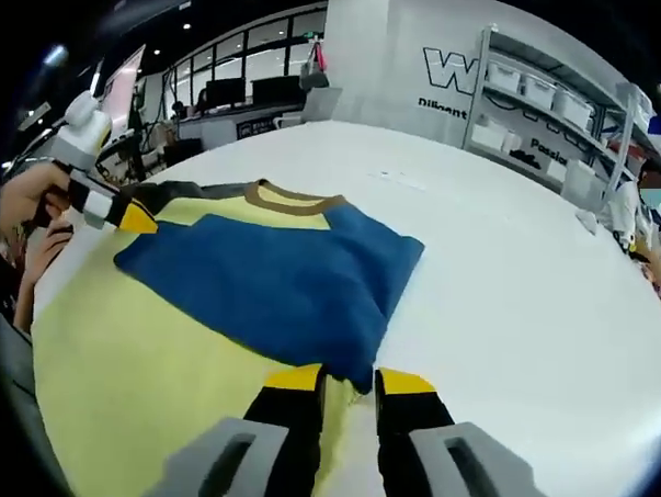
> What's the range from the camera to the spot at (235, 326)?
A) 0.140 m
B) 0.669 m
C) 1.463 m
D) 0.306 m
A
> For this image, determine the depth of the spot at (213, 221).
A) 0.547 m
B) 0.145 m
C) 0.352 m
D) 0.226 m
D
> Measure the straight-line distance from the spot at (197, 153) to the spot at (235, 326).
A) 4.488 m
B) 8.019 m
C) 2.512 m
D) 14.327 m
C
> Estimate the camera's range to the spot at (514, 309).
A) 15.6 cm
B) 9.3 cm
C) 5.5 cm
A
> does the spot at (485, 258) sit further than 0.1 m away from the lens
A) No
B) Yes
B
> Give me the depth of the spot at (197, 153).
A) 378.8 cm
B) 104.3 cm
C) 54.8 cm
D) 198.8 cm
D
